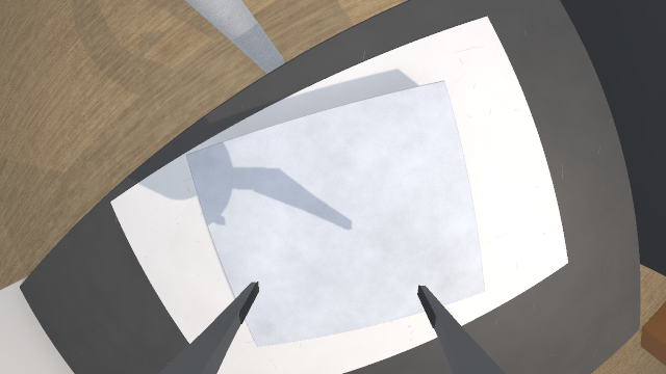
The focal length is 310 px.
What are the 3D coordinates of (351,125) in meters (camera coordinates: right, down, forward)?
(0.014, -0.046, 0.224)

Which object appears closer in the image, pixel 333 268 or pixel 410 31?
pixel 333 268

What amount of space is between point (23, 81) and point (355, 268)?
2331mm

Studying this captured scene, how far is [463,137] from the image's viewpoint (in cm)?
27.6

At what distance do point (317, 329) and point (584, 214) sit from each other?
33.5 cm

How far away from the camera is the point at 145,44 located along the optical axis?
3.714 ft

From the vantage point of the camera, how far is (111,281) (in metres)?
0.32

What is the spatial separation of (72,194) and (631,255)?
2.09 metres

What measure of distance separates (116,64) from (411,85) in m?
1.51

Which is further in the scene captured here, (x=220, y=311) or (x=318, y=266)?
(x=220, y=311)

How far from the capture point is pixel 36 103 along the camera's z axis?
46.47 inches

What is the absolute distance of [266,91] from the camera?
0.28 m

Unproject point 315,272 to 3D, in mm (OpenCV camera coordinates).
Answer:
(-14, 69, 242)

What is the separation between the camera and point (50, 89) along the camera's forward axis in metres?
1.17

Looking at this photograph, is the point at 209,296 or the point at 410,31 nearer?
the point at 410,31

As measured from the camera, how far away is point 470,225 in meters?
0.23

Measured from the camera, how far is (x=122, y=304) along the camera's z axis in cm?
32.0
